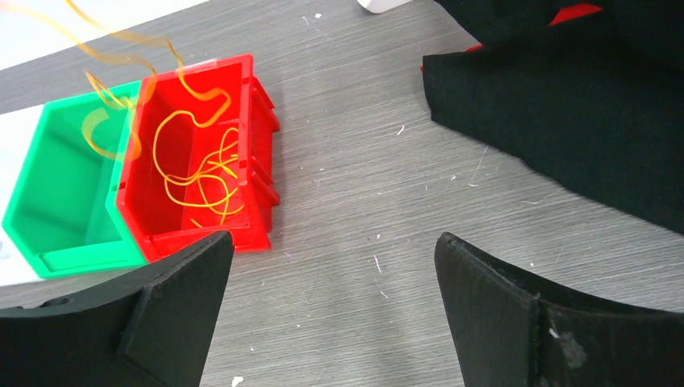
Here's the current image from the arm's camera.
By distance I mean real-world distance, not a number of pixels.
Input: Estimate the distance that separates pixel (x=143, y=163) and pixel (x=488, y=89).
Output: Somewhere around 32.0 cm.
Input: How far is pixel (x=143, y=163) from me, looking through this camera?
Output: The camera is 32.2 cm from pixel (x=143, y=163).
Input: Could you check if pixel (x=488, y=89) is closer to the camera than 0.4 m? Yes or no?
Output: yes
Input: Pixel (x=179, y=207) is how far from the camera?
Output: About 36.1 cm.
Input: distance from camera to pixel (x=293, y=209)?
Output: That's 34.2 cm.
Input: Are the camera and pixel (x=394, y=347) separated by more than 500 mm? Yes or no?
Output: no
